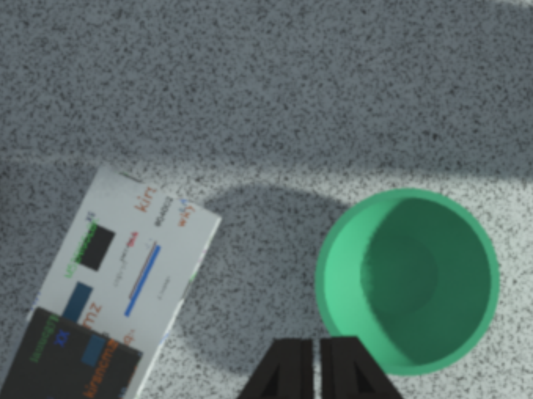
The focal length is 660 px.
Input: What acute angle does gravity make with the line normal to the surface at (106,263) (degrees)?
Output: 0
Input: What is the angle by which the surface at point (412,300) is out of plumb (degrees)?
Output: 90
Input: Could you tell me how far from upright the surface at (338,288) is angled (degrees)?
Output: 42
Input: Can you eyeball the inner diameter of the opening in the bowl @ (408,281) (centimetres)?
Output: 7.6
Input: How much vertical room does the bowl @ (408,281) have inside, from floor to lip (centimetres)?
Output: 2.3
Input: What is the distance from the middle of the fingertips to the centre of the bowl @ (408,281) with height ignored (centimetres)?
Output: 5.4
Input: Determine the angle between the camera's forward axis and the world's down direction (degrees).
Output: 1
